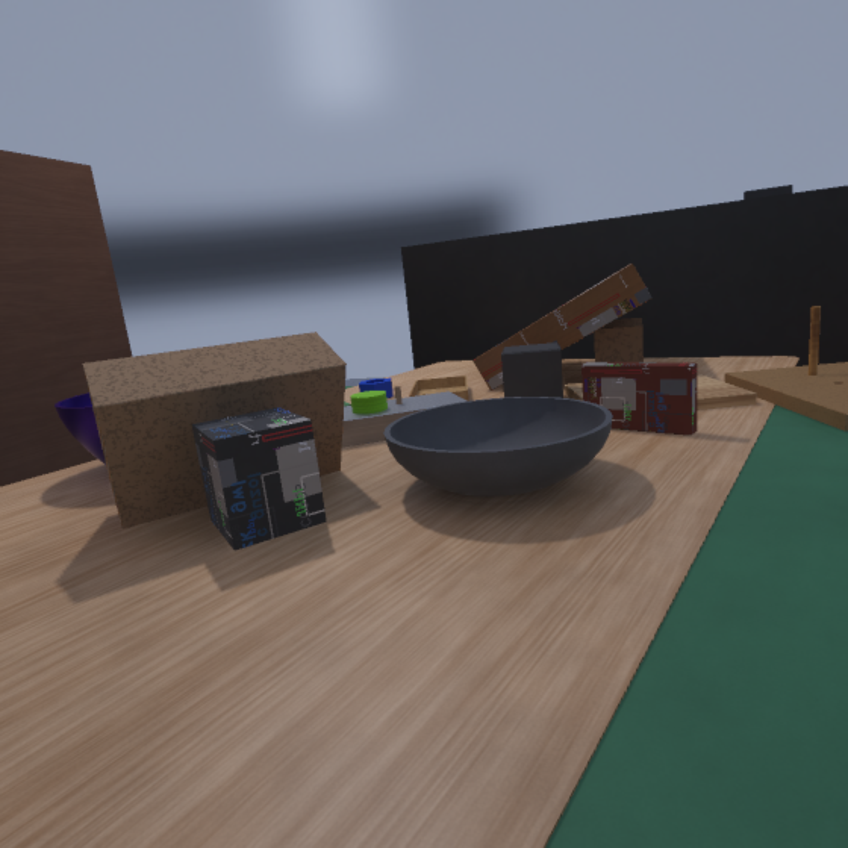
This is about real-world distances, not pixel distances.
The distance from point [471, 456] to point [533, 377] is 22.8 cm.
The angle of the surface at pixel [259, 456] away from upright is 0°.
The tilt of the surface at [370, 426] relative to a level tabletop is 89°.
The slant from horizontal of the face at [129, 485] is 66°.
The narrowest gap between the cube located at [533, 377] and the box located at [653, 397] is 6.2 cm.
